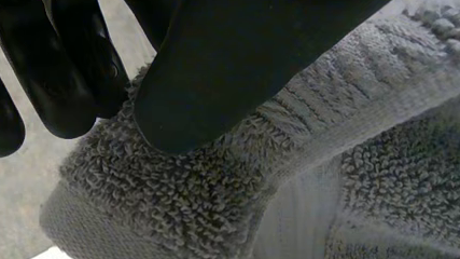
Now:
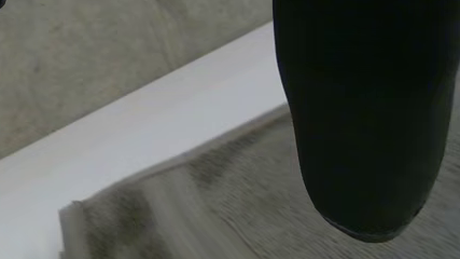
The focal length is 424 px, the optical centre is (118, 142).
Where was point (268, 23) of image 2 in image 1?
hidden
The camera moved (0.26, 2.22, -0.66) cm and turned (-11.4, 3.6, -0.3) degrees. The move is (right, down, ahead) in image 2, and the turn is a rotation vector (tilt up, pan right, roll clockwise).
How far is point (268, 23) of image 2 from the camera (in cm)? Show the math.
Match in image 1: hidden, so can't triangulate
Depth ≈ 72.8 cm
